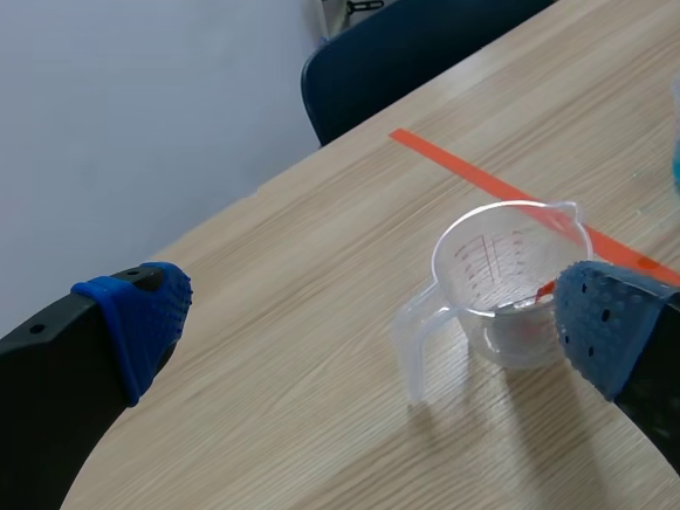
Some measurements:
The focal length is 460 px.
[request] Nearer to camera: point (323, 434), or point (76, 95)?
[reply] Measured from the camera, the closer of point (323, 434) and point (76, 95) is point (323, 434).
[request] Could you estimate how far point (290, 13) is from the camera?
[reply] In camera coordinates, point (290, 13) has a depth of 1.940 meters.
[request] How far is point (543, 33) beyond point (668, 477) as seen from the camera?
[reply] Point (543, 33) is more remote from the camera than point (668, 477) by 0.396 meters.
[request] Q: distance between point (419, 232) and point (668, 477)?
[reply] A straight line from point (419, 232) to point (668, 477) would be 0.270 meters long.
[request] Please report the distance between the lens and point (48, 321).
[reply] Relative to the camera, point (48, 321) sits at a depth of 0.077 meters.
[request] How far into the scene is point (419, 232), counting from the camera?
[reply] The range from the camera to point (419, 232) is 0.452 meters.
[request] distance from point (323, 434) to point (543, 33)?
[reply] The straight-line distance between point (323, 434) and point (543, 33) is 0.614 meters.
